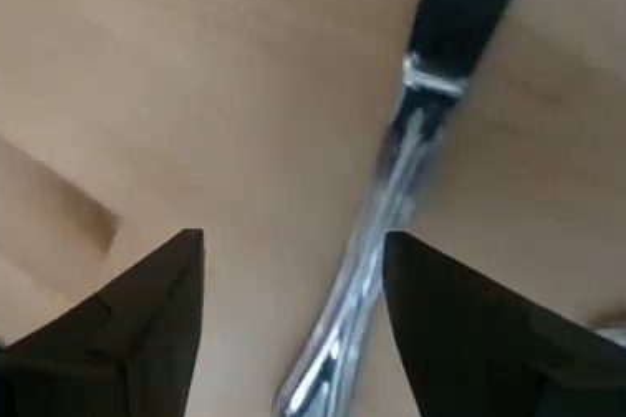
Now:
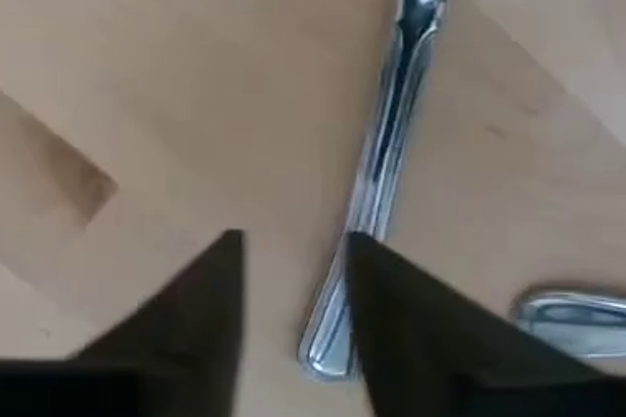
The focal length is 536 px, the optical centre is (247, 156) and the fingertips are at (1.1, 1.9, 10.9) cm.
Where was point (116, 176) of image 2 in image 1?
[120, 210]
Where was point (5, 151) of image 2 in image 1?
[29, 196]
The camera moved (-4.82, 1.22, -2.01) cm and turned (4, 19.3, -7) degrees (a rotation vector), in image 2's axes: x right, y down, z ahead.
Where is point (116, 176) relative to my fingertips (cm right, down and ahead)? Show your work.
Same point in image 1: (120, 210)
Lens distortion: small
With the camera's turn undone = (120, 210) rotated by (-4, -19.3, 7) degrees = (-108, 229)
Shift in x = -108 - 116 = -224 px
Pixels from centre = -108 - 247 = -355 px
Depth = (focal length * move right - pixels from centre * move ahead) / shift = (536 * (-4.82) - (-355) * (-2.01)) / (-224) = (-2583.52 - 713.55) / (-224) = -3297.07 / (-224) = 14.7 cm
Right of the camera = (x - centre x) * depth / focal length = (116 - 247) * 14.7 / 536 = -3.6 cm
Down from the camera = (y - centre y) * depth / focal length = (176 - 156) * 14.7 / 536 = 0.5 cm
From the fingertips = (right, down, depth) - fingertips = (-3.6, 0.5, 14.7) - (1.1, 1.9, 10.9) = (-4.7, -1.4, 3.8) cm
Would closing now pinch that exact spot? no
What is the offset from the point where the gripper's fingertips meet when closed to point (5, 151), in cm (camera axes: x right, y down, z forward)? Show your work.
Same point in image 1: (29, 196)
Lens distortion: small
With the camera's turn undone = (29, 196) rotated by (-4, -19.3, 7) degrees = (-236, 202)
Shift in x = -236 - 5 = -241 px
Pixels from centre = -236 - 247 = -483 px
Depth = (focal length * move right - pixels from centre * move ahead) / shift = (536 * (-4.82) - (-483) * (-2.01)) / (-241) = (-2583.52 - 970.83) / (-241) = -3554.35 / (-241) = 14.7 cm
Right of the camera = (x - centre x) * depth / focal length = (5 - 247) * 14.7 / 536 = -6.6 cm
Down from the camera = (y - centre y) * depth / focal length = (151 - 156) * 14.7 / 536 = -0.1 cm
From the fingertips = (right, down, depth) - fingertips = (-6.6, -0.1, 14.7) - (1.1, 1.9, 10.9) = (-7.7, -2.0, 3.8) cm
Would closing now pinch that exact spot? no
